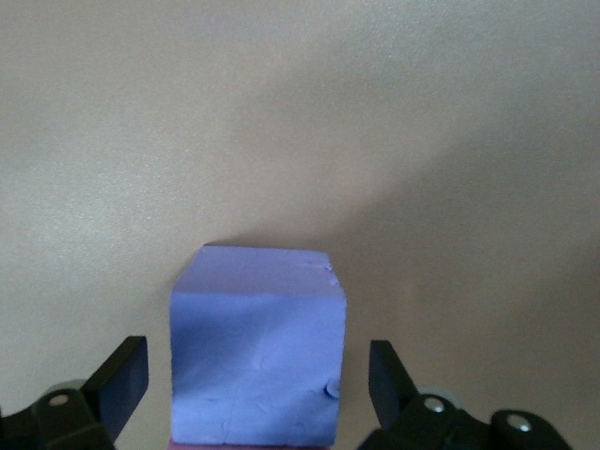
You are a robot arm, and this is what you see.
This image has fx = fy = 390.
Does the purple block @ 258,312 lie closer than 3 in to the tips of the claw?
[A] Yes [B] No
A

